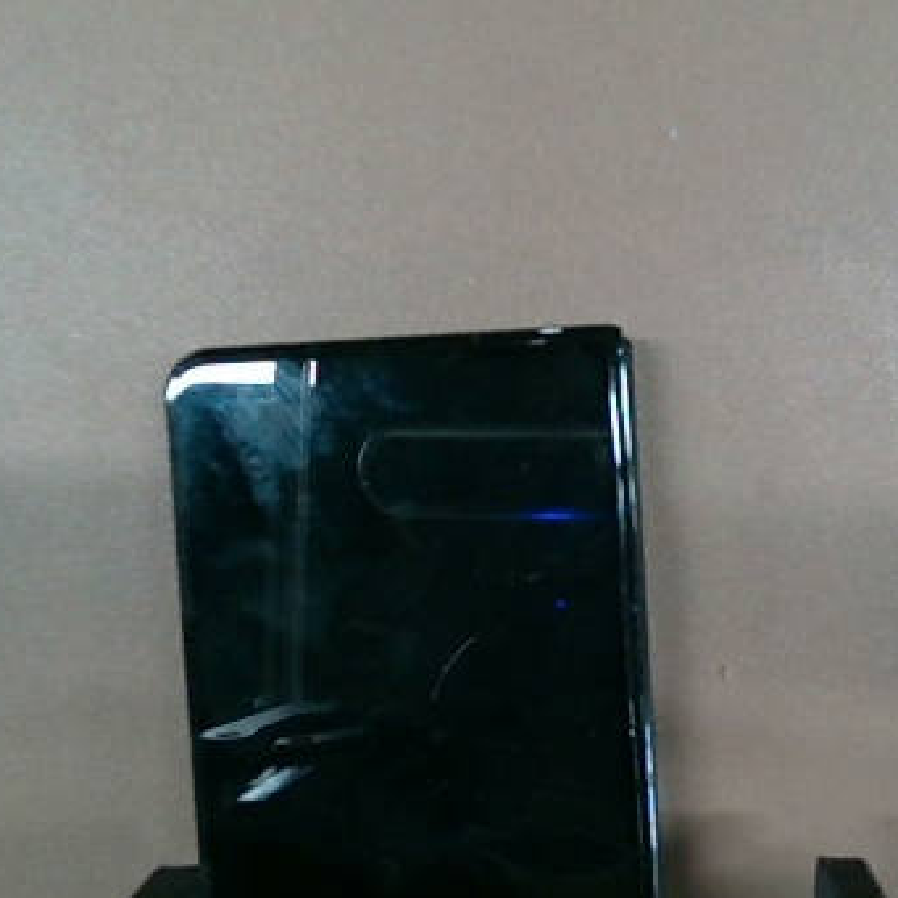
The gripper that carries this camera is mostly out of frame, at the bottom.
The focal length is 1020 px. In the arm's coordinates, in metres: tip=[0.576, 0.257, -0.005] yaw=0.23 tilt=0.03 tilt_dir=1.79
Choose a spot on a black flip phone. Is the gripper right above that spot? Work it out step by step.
Black flip phone: at (406, 512)
Going straight down, the gripper lands at: (518, 881)
Error right in the picture ≈ -0.015 m
Error up in the picture ≈ 0.060 m
Picture right, in the arm's axes = (cos(yaw), sin(yaw)) = (cos(0.23), sin(0.23)) = (0.974, 0.228)
Picture up, in the arm's axes = (-sin(yaw), cos(yaw)) = (-0.228, 0.974)
Move = error right × picture right + error up × picture up = -0.015 × (0.974, 0.228) + 0.060 × (-0.228, 0.974) = (-0.028, 0.055) m
Target = tip + move = (0.576, 0.257) + (-0.028, 0.055) = (0.548, 0.312) m
Distance to move = √((-0.028)² + 0.055²) = 0.062 m
Lined up (within 0.02 m)? 0.062 ≥ 0.02, so no
